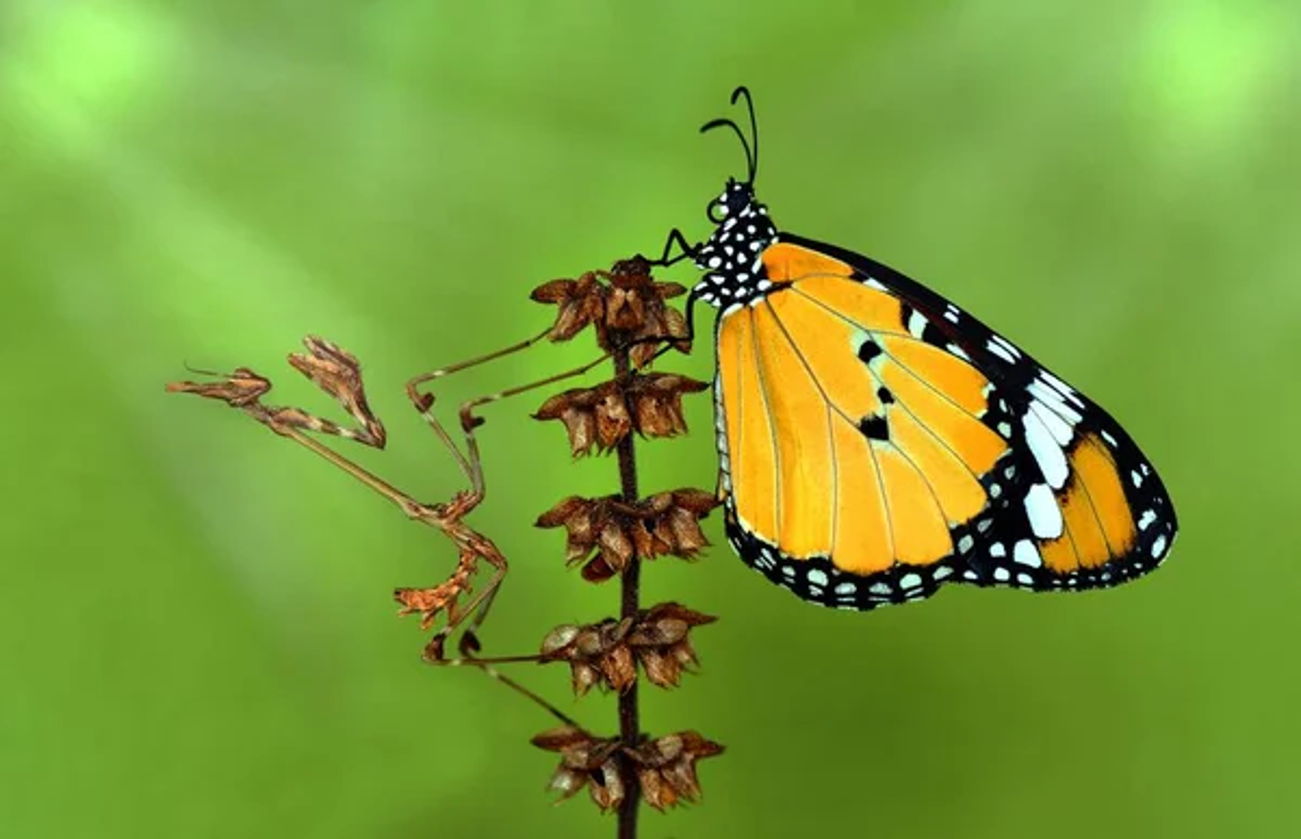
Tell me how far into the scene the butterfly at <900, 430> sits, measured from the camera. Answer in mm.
161
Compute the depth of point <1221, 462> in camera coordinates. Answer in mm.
190
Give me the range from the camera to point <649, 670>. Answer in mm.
127
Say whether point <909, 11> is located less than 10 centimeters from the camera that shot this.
No
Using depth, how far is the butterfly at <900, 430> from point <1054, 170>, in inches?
2.0
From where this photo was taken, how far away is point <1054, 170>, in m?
0.200
